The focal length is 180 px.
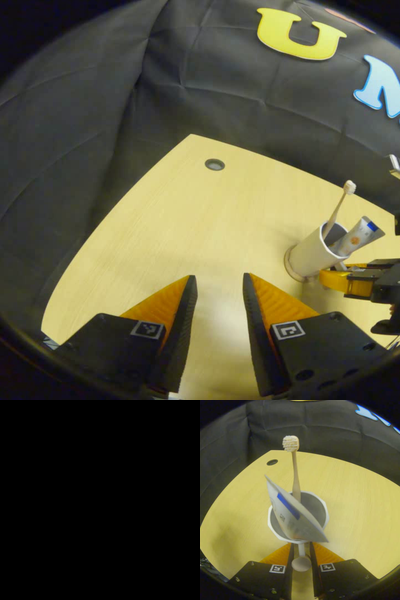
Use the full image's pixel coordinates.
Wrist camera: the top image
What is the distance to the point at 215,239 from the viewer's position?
33.2 centimetres

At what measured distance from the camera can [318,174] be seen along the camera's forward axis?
0.61 metres

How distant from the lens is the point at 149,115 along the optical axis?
80.4 cm

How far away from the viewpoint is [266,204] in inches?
16.15

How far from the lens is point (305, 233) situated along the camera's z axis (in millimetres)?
355

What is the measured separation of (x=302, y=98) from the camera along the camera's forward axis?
454 millimetres

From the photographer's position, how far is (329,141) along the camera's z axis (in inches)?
19.74

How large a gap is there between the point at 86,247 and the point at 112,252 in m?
0.06

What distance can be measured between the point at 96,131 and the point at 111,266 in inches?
25.30

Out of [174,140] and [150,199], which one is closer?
[150,199]

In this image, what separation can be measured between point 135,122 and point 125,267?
2.967 ft

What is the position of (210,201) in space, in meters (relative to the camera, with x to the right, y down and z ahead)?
(0.023, 0.005, 0.401)

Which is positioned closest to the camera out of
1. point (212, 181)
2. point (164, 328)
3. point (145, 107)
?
point (164, 328)

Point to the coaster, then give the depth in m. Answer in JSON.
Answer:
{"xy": [290, 270], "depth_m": 0.281}

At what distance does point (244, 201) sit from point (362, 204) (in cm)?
51.2

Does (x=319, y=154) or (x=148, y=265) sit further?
(x=319, y=154)

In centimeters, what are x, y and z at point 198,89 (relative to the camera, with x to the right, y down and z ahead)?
(-2.3, -52.8, 60.9)

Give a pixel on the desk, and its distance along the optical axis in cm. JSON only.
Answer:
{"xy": [199, 222], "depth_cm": 35.7}

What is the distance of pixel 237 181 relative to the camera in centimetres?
46.2
